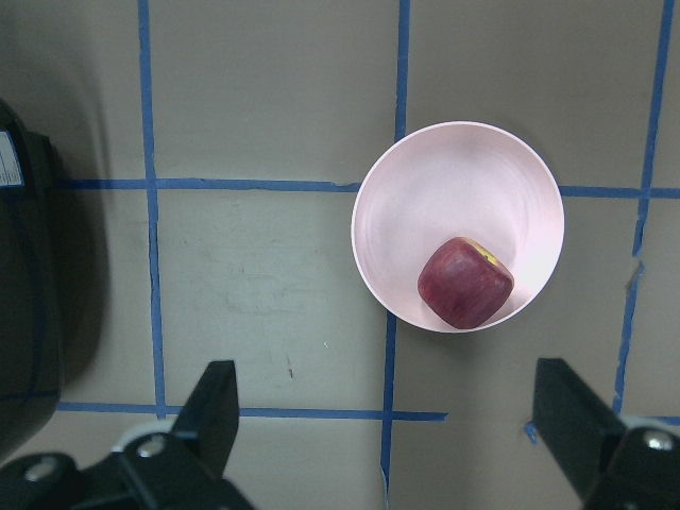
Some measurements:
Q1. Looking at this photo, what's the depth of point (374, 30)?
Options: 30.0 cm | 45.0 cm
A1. 45.0 cm

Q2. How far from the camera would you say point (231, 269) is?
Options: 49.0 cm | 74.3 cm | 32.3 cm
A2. 49.0 cm

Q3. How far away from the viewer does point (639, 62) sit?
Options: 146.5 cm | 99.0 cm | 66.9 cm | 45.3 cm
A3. 45.3 cm

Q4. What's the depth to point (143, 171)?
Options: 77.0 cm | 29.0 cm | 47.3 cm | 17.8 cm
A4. 47.3 cm

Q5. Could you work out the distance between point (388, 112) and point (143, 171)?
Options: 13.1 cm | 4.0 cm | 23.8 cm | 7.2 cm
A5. 23.8 cm

